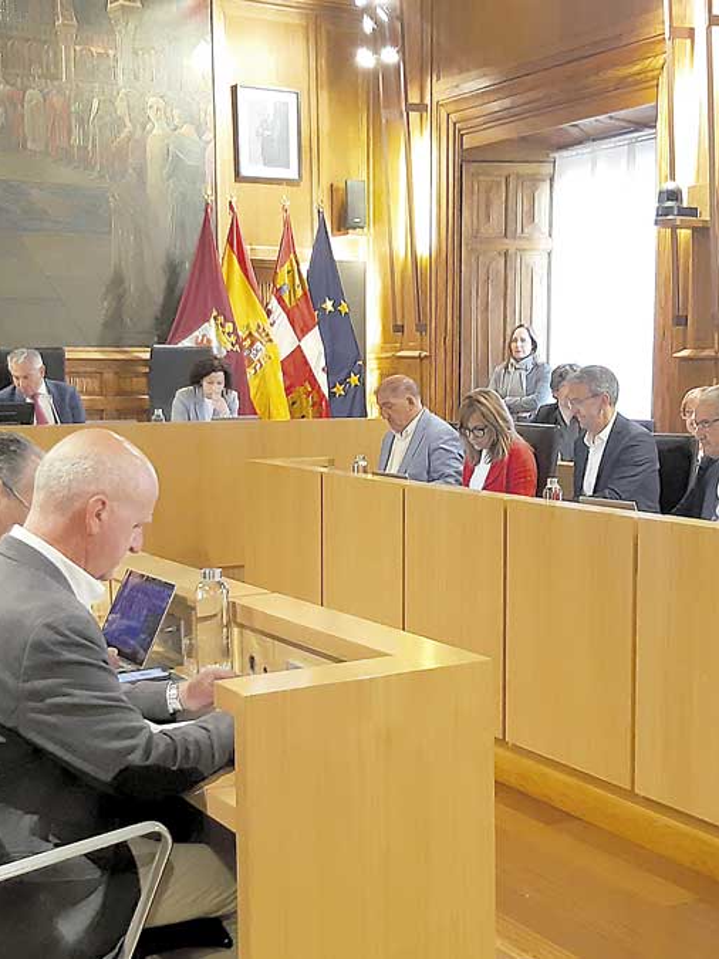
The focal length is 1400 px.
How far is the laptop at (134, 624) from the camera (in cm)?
307.6
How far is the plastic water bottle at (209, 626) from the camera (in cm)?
311.5
